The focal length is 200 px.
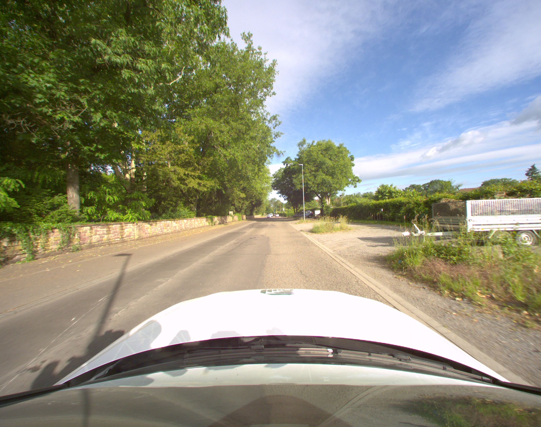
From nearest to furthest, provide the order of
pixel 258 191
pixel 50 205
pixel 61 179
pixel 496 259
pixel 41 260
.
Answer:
pixel 496 259, pixel 41 260, pixel 50 205, pixel 61 179, pixel 258 191

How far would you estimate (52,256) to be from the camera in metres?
7.95

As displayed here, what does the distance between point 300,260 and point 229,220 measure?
33460 mm

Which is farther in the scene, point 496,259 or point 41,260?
point 41,260

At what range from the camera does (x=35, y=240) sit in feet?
24.4

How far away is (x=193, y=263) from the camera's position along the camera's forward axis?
21.1 ft

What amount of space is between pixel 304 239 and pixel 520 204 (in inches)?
314

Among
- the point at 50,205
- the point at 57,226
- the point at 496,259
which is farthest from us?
the point at 50,205

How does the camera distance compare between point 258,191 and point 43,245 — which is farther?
point 258,191

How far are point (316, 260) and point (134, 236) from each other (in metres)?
12.0

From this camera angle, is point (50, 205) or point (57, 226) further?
point (50, 205)

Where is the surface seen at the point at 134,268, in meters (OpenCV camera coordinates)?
(-4.06, 1.60, 5.87)

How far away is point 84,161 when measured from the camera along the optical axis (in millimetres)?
11483

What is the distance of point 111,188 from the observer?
39.7 feet

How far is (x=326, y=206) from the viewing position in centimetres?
4281

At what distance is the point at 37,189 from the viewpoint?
9270 millimetres

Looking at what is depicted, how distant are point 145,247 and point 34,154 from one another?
7.65 m

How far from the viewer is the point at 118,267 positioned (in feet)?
19.3

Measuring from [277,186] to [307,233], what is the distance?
4161 centimetres

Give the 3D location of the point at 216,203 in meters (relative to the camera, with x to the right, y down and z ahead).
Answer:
(-11.11, -1.73, 39.08)

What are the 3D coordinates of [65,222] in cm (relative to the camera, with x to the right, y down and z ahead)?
(-924, 43, 897)

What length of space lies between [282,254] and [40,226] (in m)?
9.28

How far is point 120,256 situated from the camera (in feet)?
24.9
